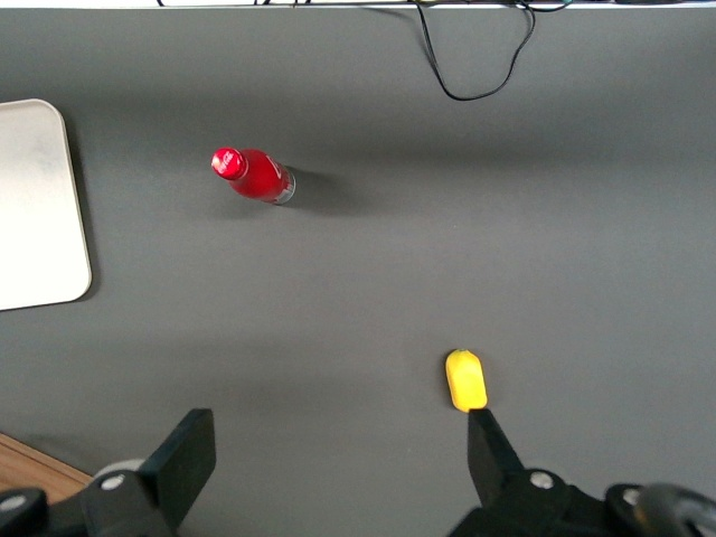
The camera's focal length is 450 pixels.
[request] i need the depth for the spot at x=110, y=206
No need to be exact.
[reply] Somewhere near 0.60 m.
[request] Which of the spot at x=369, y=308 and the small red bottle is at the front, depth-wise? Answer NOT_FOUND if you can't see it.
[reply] The small red bottle is closer.
